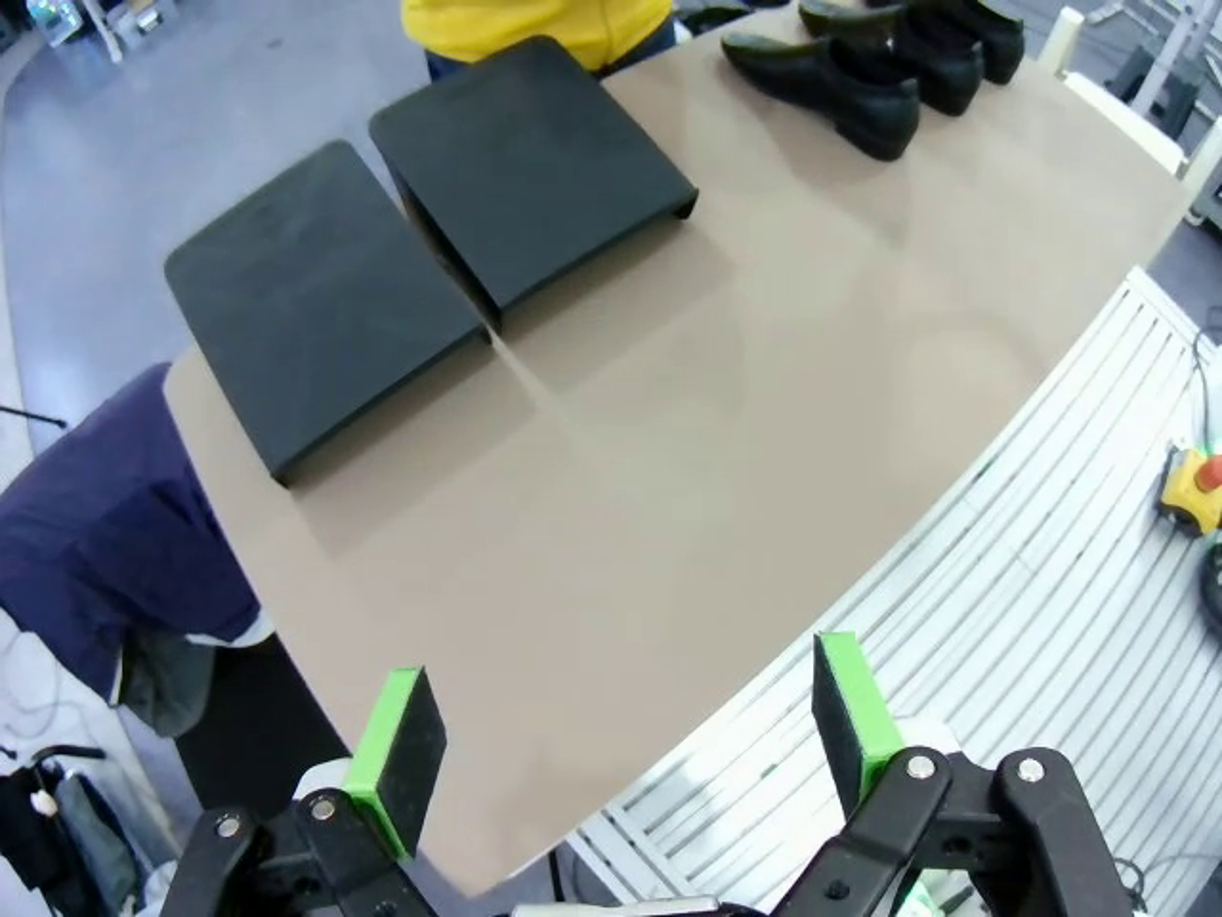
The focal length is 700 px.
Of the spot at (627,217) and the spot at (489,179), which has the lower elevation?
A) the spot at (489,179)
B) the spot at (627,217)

B

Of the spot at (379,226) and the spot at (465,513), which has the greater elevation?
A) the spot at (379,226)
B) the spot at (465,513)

A

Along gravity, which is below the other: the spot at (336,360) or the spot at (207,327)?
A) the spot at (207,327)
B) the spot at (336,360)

B

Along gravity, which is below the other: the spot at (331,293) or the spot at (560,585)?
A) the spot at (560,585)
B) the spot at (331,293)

A

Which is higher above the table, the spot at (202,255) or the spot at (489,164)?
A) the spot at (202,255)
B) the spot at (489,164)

A

